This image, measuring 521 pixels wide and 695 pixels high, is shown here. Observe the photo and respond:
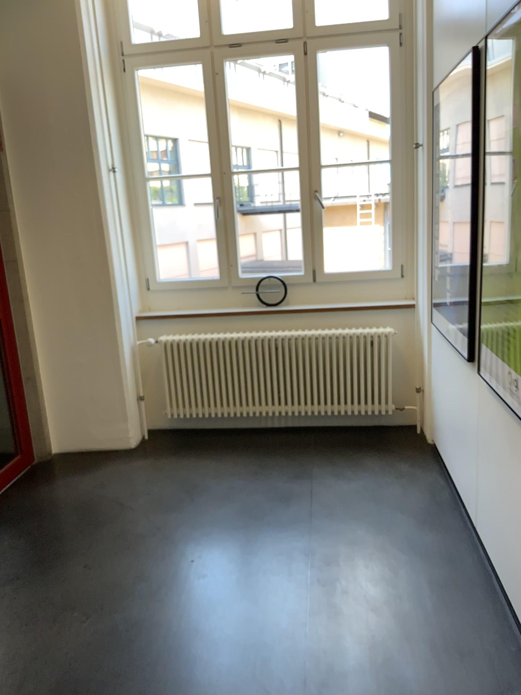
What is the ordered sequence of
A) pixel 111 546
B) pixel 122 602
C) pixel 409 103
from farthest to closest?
pixel 409 103 > pixel 111 546 > pixel 122 602

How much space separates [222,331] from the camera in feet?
13.6

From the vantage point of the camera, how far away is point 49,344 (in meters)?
3.88

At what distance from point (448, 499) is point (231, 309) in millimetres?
1931

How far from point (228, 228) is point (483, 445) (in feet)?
7.88

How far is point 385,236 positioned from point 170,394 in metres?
1.89

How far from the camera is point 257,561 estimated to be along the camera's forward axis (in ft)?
8.64

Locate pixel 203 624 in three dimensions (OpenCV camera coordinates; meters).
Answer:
(-0.22, 1.10, 2.25)

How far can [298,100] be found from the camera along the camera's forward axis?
154 inches

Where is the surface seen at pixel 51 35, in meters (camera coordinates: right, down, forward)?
(-1.24, -1.82, 3.46)

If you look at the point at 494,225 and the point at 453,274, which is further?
the point at 453,274

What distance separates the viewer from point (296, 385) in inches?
159

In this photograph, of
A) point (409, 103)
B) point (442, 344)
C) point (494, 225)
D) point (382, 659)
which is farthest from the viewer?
point (409, 103)

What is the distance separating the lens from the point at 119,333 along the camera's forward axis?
3.88 metres

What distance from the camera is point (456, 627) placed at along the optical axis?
2162 mm

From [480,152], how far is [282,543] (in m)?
1.92

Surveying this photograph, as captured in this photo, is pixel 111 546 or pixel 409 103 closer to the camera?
pixel 111 546

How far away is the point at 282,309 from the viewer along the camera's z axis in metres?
4.12

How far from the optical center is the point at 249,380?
406 centimetres

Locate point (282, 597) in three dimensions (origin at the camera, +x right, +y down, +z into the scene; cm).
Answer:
(9, 106, 238)

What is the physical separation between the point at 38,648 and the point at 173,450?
1852 mm

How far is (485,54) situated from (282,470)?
2.46 m

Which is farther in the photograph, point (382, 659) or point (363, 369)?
point (363, 369)
